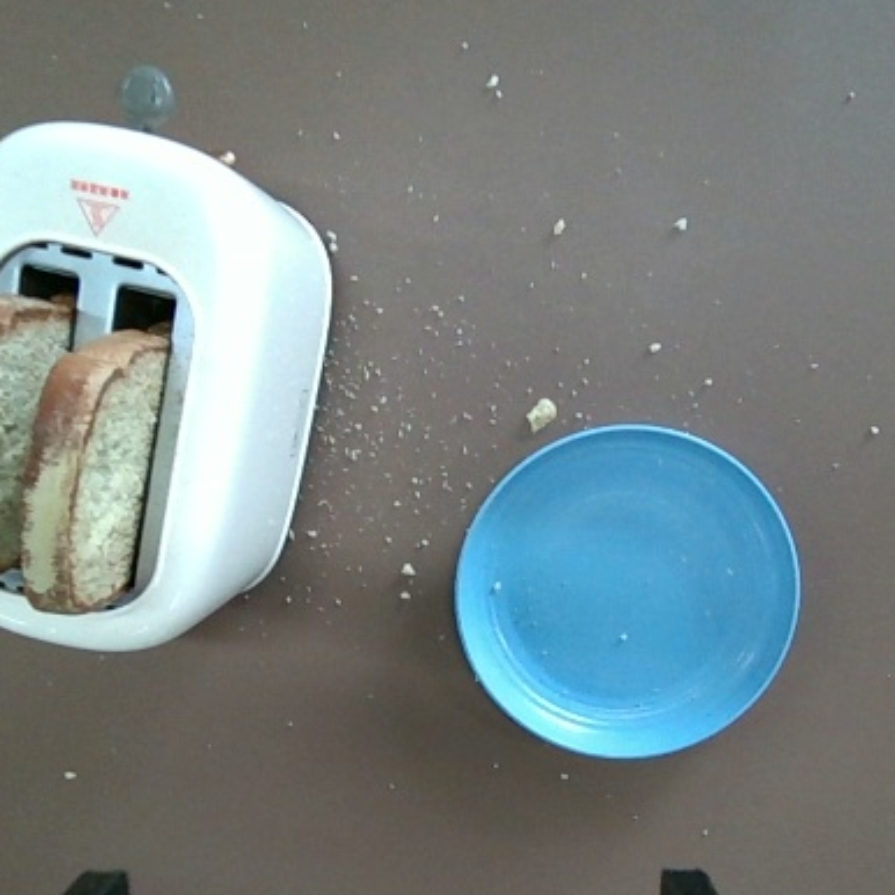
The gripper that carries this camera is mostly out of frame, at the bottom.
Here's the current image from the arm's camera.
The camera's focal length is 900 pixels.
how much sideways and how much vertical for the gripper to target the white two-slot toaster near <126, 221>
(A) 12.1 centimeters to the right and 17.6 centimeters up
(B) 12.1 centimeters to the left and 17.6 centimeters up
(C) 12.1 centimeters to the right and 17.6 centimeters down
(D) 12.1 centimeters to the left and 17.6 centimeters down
B
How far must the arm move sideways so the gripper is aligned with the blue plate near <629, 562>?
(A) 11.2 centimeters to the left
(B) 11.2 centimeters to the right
B
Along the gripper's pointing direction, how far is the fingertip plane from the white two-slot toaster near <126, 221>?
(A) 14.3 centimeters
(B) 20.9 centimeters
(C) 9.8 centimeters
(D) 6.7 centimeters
B
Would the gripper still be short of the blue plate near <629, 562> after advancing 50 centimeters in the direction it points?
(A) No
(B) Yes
A
